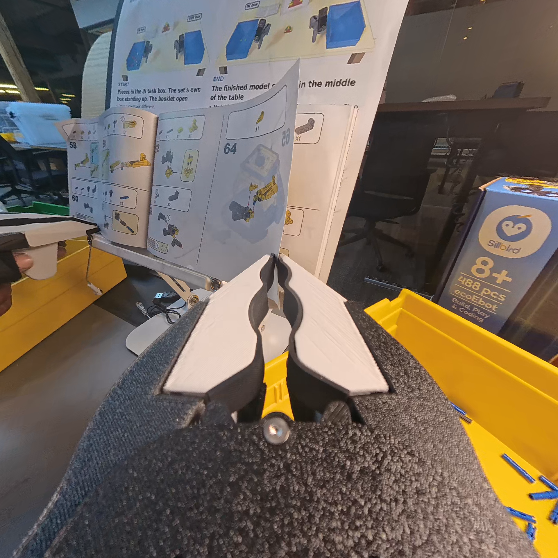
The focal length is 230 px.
(1) Tell me how far into the scene the poster seen at x=271, y=45 sits, measured from the camera. No need to be exact.
Solution: 7 inches
(2) delta depth pixel x=6, y=185 vs the blue set box seen at x=498, y=256? No need to be exact.
Solution: 110 inches
(3) I want to know how far pixel x=201, y=160 is from the camera. No need to be exact.
Solution: 8 inches
(4) For the log: distance between pixel x=414, y=233 and the blue set box seen at x=498, y=256? No need to be exact.
Solution: 95 inches
(5) What is the distance between the camera and pixel x=422, y=127? No need to be exact.
Solution: 50 inches
(6) How far is pixel x=433, y=39 to the poster seen at x=271, y=45? No need to be exact.
Solution: 141 inches
(7) Is pixel x=311, y=353 less than 2 inches out from the lens? Reply YES or NO.
Solution: NO
(8) What's the as-the-crow-flies distance from pixel x=201, y=160 to pixel x=422, y=127? No need to be exact.
Solution: 60 inches
